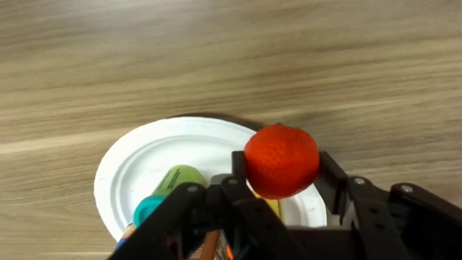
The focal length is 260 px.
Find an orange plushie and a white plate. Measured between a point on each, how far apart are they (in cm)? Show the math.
Orange plushie: pixel (281, 152), depth ≈ 14.1 cm
White plate: pixel (195, 142), depth ≈ 22.9 cm
Difference across the image ≈ 5.9 cm
Depth difference = 22.9 - 14.1 = 8.8 cm
Distance = √(difference across the image² + depth difference²) = √(5.9² + 8.8²) = 10.6 cm
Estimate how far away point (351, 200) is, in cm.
10.6
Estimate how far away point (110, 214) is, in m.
0.268
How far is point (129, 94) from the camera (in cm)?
22.3
